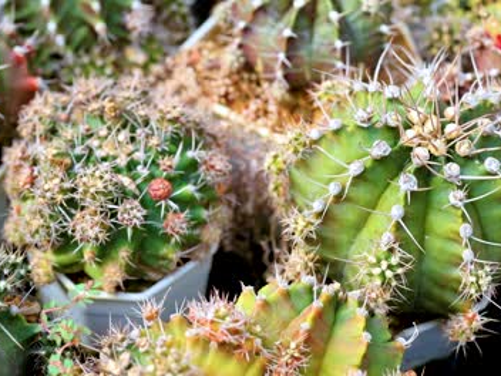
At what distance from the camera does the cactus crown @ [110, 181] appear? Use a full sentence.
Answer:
Looking through the camera, the cactus crown @ [110, 181] is about 37 cm away.
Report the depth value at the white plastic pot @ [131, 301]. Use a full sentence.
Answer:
From the viewpoint of this photo, the white plastic pot @ [131, 301] is 38 cm away.
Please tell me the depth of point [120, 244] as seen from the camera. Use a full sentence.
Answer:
Looking through the camera, point [120, 244] is about 37 cm away.
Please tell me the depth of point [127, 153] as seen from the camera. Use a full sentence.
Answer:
Relative to the camera, point [127, 153] sits at a depth of 38 cm.
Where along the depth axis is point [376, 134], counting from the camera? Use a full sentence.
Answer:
Along the camera's viewing axis, point [376, 134] is 35 cm out.
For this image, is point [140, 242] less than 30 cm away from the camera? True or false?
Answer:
False
